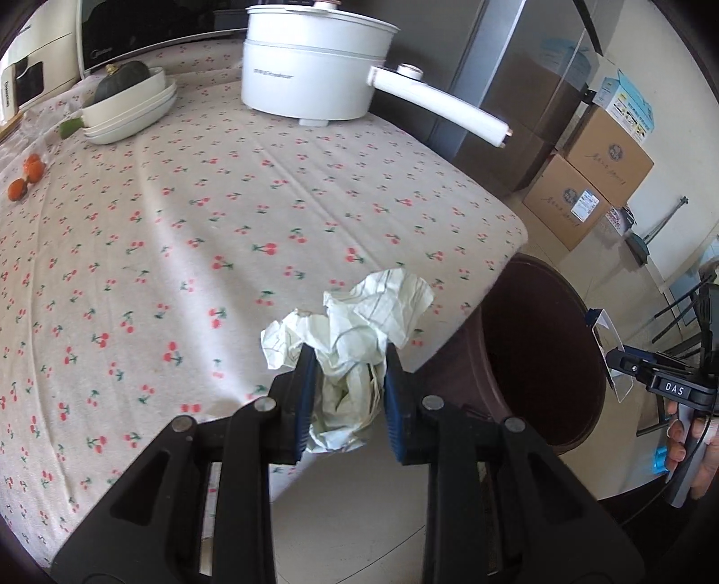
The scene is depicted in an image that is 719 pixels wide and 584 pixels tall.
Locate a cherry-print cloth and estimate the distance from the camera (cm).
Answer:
(202, 216), 20.4 cm

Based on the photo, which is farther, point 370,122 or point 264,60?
point 370,122

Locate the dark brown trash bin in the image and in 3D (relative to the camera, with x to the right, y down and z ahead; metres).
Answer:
[539, 360], at (0.326, 0.131, 0.373)

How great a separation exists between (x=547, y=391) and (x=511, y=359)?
0.101m

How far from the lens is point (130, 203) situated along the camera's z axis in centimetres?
20.9

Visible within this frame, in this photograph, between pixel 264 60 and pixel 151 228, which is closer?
pixel 151 228

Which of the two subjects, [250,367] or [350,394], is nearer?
[350,394]

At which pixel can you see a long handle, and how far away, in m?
[442, 103], 0.295 m

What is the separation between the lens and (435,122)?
47.0 cm

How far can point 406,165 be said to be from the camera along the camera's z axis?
327 millimetres

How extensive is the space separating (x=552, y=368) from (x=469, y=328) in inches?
10.41

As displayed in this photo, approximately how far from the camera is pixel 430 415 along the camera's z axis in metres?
0.071

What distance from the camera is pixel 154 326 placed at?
155 mm

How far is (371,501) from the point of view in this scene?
354 millimetres

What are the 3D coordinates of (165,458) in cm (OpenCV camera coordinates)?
(-4.9, 4.8, 5.1)

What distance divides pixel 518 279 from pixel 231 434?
393 mm

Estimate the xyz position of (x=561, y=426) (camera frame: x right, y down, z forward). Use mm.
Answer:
(302, 203, 261)

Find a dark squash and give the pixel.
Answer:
(126, 79)

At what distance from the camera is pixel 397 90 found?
12.16 inches

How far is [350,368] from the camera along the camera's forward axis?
0.102m

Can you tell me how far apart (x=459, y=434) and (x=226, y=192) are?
25.0 centimetres
